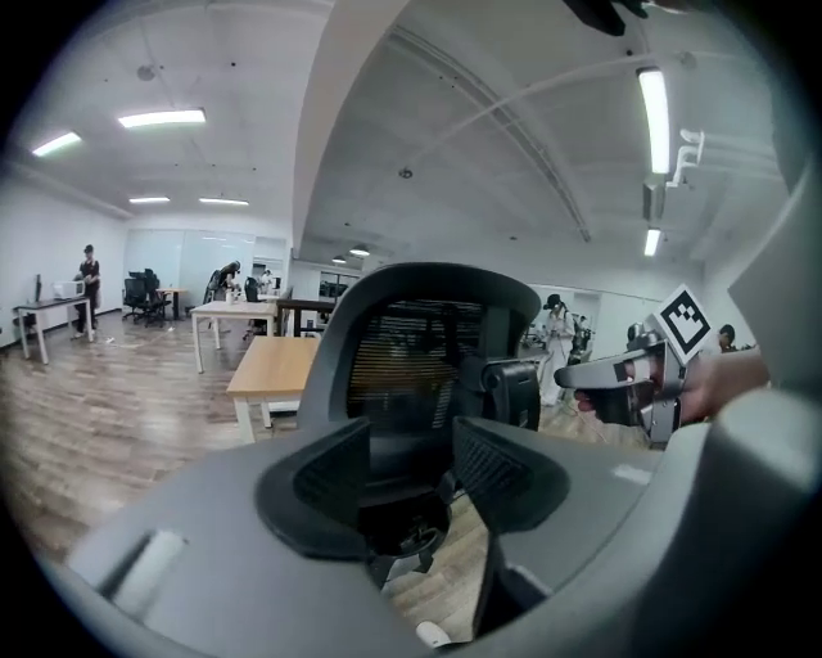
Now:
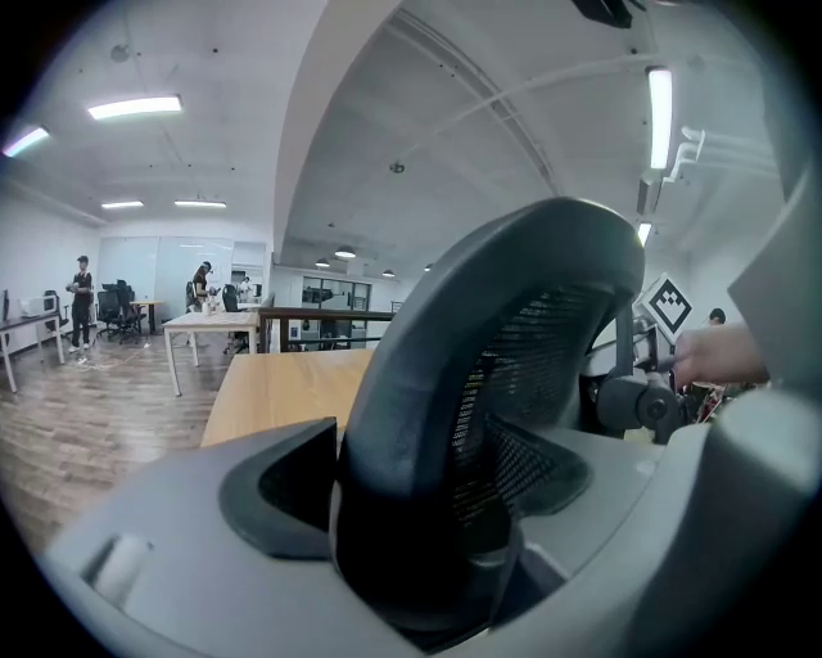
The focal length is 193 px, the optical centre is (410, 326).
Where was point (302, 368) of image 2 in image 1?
[313, 351]
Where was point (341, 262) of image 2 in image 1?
[356, 259]
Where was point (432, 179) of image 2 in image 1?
[442, 182]
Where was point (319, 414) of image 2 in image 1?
hidden
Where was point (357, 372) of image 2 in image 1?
hidden
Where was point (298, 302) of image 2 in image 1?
[315, 296]
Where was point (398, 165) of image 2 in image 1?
[407, 170]
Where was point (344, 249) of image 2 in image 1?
[359, 248]
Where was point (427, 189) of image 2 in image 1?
[437, 192]
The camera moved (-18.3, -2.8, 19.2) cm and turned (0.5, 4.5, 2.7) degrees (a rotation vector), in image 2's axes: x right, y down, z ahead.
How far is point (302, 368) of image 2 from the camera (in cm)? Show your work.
In image 1: (313, 351)
Lens distortion: too large to triangulate
Estimated depth ≈ 93.4 cm
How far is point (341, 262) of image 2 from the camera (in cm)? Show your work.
In image 1: (356, 259)
Lens distortion: small
Without the rotation = (356, 259) rotated by (-0.5, -4.5, -2.7) degrees = (336, 262)
Parallax in x = 336 - 341 = -5 px, too small to triangulate
Estimated depth ≈ 614.7 cm
